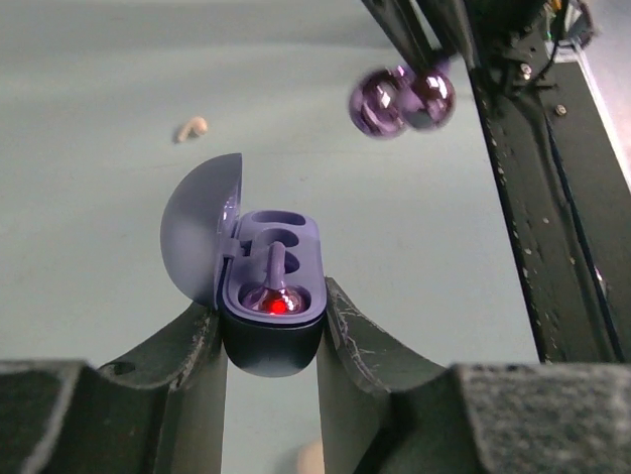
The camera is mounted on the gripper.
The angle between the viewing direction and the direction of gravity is 24 deg.
